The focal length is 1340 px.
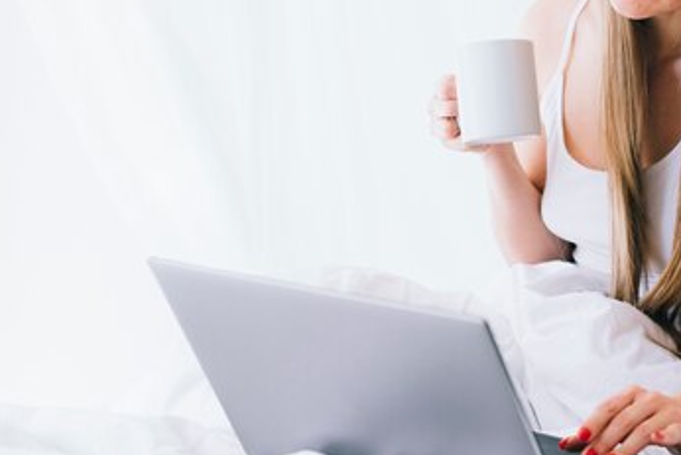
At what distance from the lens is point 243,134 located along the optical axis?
2863 millimetres

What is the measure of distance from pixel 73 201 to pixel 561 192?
1219 millimetres

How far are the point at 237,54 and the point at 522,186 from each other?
1.11 m

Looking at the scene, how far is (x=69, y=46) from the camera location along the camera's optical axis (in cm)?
268

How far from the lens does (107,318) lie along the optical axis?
277cm

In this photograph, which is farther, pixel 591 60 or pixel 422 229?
pixel 422 229

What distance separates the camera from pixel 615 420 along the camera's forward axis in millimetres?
1185

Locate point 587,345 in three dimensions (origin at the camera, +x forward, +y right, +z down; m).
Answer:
(1.52, 0.28, 0.13)

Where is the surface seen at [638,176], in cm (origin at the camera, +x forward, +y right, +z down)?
(177, 39, -7)

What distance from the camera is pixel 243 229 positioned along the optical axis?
9.14 ft

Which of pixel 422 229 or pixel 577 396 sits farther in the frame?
pixel 422 229

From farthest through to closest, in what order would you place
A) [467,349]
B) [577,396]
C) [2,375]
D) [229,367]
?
[2,375] > [577,396] > [229,367] > [467,349]

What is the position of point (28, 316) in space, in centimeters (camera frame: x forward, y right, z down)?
(273, -63, 18)

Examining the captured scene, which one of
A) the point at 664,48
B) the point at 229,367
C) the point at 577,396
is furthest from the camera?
the point at 664,48

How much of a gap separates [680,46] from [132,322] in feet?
4.48

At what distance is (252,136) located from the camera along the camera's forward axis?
287 cm

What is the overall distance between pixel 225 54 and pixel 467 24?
0.52 meters

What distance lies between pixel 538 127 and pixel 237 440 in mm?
484

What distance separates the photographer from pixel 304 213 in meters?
2.93

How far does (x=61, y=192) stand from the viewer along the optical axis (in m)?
2.74

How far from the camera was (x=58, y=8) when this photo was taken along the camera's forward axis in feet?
8.74

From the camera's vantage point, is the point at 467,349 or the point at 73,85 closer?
the point at 467,349

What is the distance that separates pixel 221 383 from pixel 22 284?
156cm
